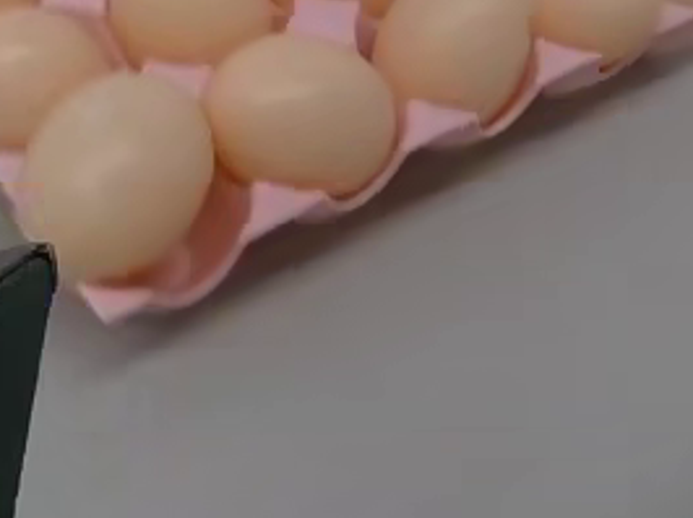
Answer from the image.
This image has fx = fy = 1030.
Input: The egg located at (303, 118) — how wide is it in reality? Tell me briefly.
Output: Around 4.4cm across.
